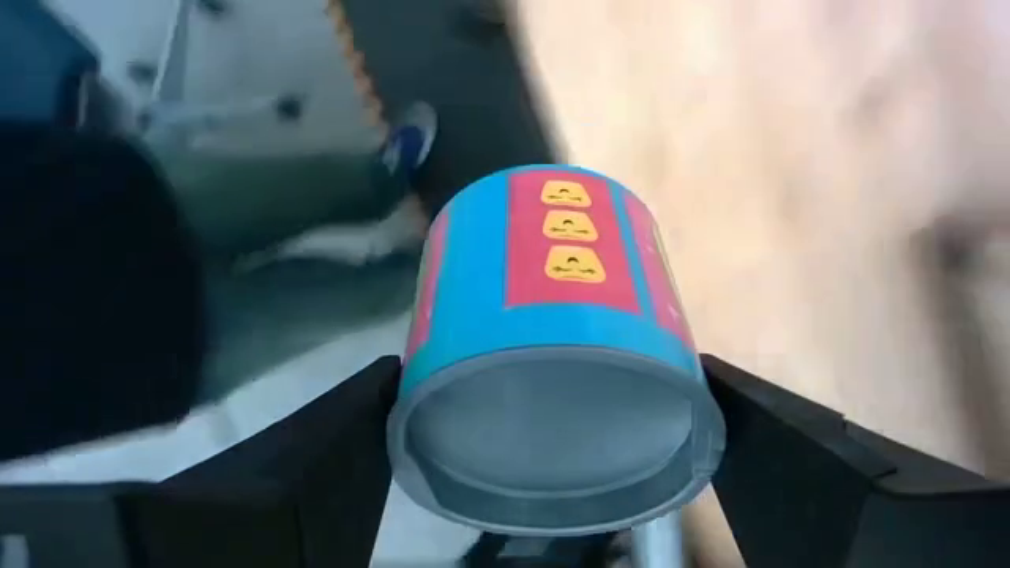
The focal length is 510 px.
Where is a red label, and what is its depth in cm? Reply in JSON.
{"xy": [568, 295], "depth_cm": 8.1}
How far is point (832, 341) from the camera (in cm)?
29.2
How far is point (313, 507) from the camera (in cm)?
6.4
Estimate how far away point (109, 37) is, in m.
1.708
